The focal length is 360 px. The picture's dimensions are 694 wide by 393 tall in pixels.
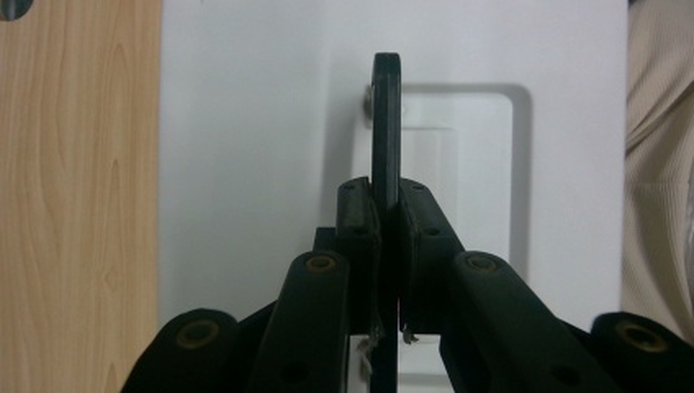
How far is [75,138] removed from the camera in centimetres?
30.5

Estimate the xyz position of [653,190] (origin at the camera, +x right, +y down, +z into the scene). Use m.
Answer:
(0.264, -0.005, 0.303)

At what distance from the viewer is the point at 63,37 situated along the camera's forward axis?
30.5cm

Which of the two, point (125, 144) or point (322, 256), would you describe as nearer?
point (322, 256)

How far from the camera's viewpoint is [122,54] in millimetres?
302

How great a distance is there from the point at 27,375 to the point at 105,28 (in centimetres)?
31.1

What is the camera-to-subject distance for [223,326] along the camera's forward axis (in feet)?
0.20

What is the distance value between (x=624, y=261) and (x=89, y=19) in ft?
1.72

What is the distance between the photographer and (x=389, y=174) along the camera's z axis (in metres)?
0.09

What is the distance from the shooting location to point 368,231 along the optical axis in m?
0.08

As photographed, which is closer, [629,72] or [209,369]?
[209,369]

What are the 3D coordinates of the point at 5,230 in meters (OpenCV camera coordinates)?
(-0.300, 0.029, 0.311)

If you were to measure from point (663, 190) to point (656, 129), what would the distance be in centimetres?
6.0

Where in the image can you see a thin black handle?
(386, 123)

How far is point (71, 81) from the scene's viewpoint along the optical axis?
1.001ft

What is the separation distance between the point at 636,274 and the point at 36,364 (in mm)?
539

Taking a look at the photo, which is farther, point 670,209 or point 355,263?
point 670,209

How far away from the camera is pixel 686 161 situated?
292mm
